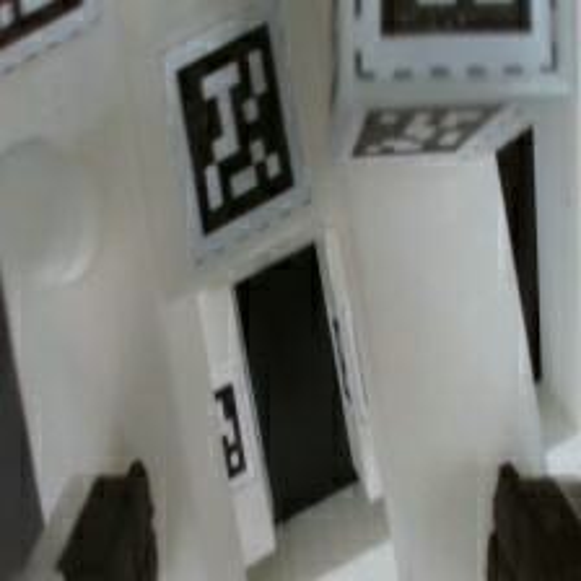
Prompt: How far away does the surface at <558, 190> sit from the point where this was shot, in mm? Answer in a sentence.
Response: The distance between the lens and the surface at <558, 190> is 186 mm.

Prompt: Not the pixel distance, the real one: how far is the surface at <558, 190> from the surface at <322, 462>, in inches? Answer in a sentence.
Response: The real-world distance between the surface at <558, 190> and the surface at <322, 462> is approximately 5.4 in.

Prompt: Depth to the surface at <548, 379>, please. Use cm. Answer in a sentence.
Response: The distance between the lens and the surface at <548, 379> is 22.2 cm.

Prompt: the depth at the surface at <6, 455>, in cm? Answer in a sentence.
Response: Measured from the camera, the surface at <6, 455> is 19.9 cm away.

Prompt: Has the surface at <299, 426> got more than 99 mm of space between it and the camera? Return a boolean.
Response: true

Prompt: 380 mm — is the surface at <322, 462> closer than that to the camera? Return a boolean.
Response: true

